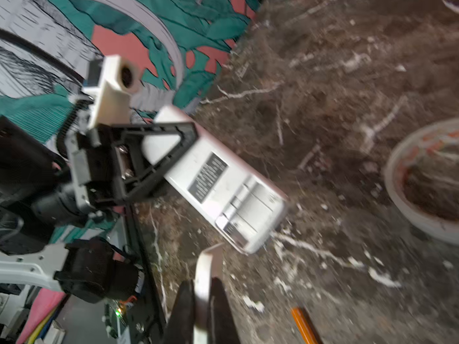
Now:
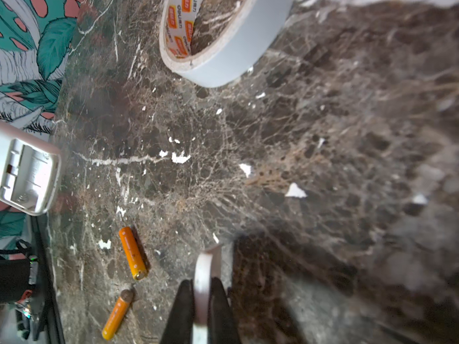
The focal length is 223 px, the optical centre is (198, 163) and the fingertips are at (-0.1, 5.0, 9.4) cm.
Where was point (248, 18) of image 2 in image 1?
out of view
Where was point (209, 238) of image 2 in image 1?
out of view
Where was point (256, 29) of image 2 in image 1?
out of view
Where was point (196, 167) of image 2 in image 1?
[409, 299]
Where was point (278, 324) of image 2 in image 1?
out of view
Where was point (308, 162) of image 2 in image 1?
out of view
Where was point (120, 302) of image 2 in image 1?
out of view
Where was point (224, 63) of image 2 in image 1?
out of view
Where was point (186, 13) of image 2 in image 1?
[409, 161]
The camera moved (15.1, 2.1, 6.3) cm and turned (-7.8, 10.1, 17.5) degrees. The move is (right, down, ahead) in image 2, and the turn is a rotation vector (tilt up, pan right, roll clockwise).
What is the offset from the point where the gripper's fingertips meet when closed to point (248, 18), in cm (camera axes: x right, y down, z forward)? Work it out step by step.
Same point in image 1: out of view, so can't triangulate
Depth by eye ≈ 10.3 cm
Right of the camera ≈ 2.3 cm
Down from the camera ≈ -6.3 cm
From the fingertips = (right, down, depth) - fingertips = (2.3, -6.3, 10.3) - (-0.1, 5.0, 9.4) = (2.4, -11.3, 0.9) cm
Would the fingertips close on that exact spot? no
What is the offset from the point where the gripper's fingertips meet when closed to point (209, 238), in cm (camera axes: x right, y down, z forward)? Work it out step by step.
Same point in image 1: out of view, so can't triangulate
Depth by eye ≈ 12.7 cm
Right of the camera ≈ 0.7 cm
Down from the camera ≈ 4.0 cm
From the fingertips = (right, down, depth) - fingertips = (0.7, 4.0, 12.7) - (-0.1, 5.0, 9.4) = (0.8, -1.0, 3.3) cm
Would the fingertips close on that exact spot? no
